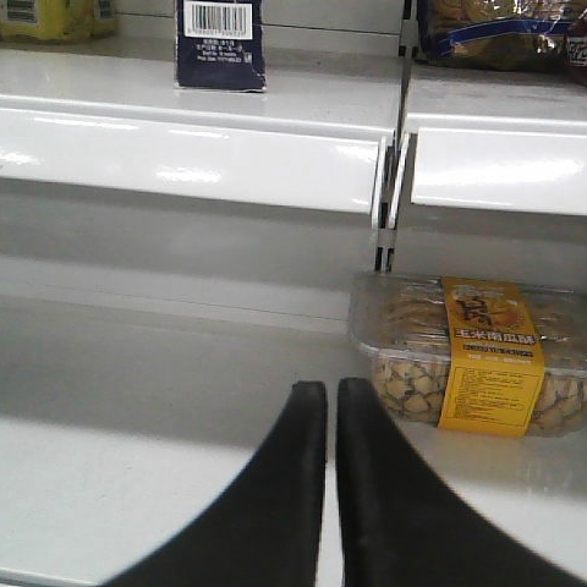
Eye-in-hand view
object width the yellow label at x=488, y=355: 7.3 cm
